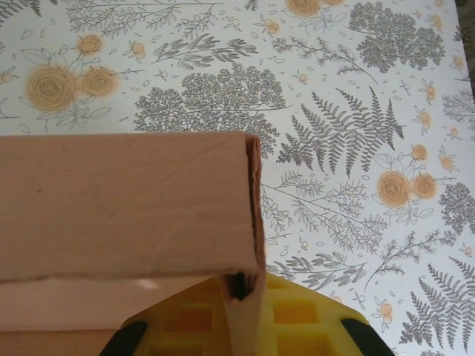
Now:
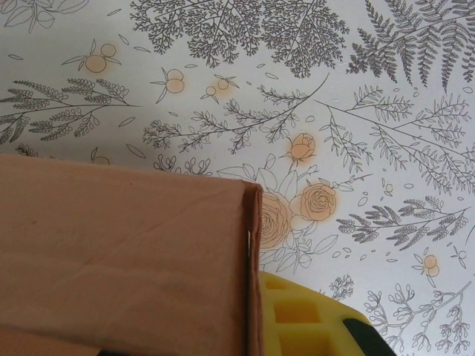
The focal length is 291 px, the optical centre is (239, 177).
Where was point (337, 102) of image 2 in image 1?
[268, 182]
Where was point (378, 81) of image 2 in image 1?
[299, 169]
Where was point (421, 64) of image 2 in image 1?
[330, 158]
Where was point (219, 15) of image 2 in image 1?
[191, 123]
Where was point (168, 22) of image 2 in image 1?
[157, 126]
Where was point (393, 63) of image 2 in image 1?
[310, 157]
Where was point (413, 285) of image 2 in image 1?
hidden
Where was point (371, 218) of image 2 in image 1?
[290, 265]
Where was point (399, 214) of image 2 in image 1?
[312, 264]
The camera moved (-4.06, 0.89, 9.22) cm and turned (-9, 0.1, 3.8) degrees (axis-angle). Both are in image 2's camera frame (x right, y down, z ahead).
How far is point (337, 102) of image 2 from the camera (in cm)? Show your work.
Same point in image 1: (268, 182)
Lens distortion: small
Corrected for the turn = (268, 182) rotated by (9, -0.1, -3.8) degrees = (267, 134)
Parallax in x = 267 − 337 = -70 px
Pixels from centre = 267 − 239 = 28 px
Depth = (focal length × move right − pixels from centre × move ahead) ÷ parallax = (291 × (-4.06) − 28 × 9.22) ÷ (-70) = (-1181.46 − 258.16) ÷ (-70) = -1439.62 ÷ (-70) = 20.6 cm
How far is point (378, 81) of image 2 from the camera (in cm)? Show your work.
Same point in image 1: (299, 169)
Lens distortion: small
Corrected for the turn = (299, 169) rotated by (9, -0.1, -3.8) degrees = (297, 119)
Parallax in x = 297 − 378 = -81 px
Pixels from centre = 297 − 239 = 58 px
Depth = (focal length × move right − pixels from centre × move ahead) ÷ parallax = (291 × (-4.06) − 58 × 9.22) ÷ (-81) = (-1181.46 − 534.76) ÷ (-81) = -1716.22 ÷ (-81) = 21.2 cm
